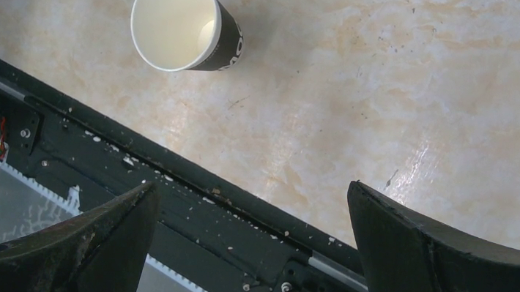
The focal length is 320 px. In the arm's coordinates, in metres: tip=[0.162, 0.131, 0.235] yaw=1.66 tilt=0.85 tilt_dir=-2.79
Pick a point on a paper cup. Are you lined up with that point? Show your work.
Paper cup: pixel (187, 34)
Going straight down, the gripper lands at: (311, 152)
Error right in the picture ≈ -0.141 m
Error up in the picture ≈ 0.136 m
Picture right, in the arm's axes = (cos(yaw), sin(yaw)) = (cos(1.66), sin(1.66)) = (-0.089, 0.996)
Picture up, in the arm's axes = (-sin(yaw), cos(yaw)) = (-0.996, -0.089)
Move = error right × picture right + error up × picture up = -0.141 × (-0.089, 0.996) + 0.136 × (-0.996, -0.089) = (-0.123, -0.153) m
Target = tip + move = (0.162, 0.131) + (-0.123, -0.153) = (0.039, -0.022) m
Length of the move = √((-0.123)² + (-0.153)²) = 0.196 m
Lined up (within 0.02 m)? 0.196 ≥ 0.02, so no
